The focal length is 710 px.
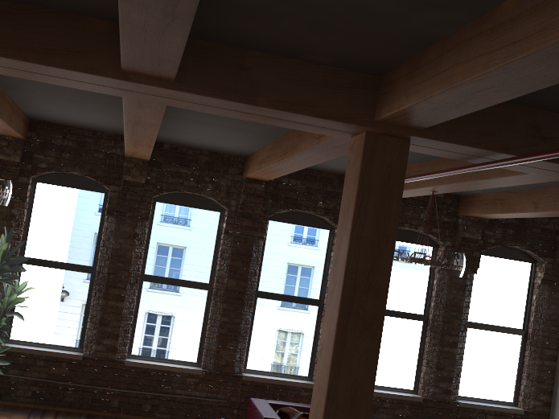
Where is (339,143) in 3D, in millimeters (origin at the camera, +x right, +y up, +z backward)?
(428, 476, -5159)

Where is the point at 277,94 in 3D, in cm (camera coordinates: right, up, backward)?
(-1, 65, -406)

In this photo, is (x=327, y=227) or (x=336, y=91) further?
(x=327, y=227)

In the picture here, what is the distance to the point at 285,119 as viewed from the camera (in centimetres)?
431

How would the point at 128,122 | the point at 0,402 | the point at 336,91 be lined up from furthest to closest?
the point at 0,402, the point at 128,122, the point at 336,91

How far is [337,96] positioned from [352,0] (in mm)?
1117

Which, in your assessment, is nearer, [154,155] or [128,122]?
[128,122]

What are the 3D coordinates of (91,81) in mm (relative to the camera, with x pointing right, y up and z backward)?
(-1078, 732, -4050)

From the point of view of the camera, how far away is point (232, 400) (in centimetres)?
889

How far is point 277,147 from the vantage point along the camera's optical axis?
6994mm

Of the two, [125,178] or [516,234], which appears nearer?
[125,178]

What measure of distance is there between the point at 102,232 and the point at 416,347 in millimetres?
4389

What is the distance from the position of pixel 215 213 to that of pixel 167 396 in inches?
92.5

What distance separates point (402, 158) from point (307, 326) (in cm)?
529

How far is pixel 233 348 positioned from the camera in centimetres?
891

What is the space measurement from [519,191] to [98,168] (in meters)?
4.93

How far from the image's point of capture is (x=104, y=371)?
337 inches

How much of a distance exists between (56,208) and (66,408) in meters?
2.42

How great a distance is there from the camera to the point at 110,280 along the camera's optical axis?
8.61 meters

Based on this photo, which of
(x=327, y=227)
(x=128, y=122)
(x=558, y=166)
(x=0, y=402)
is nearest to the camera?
(x=558, y=166)

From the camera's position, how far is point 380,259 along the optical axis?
4295 millimetres

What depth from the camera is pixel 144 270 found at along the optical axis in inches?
350

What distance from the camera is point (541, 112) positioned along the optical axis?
440cm
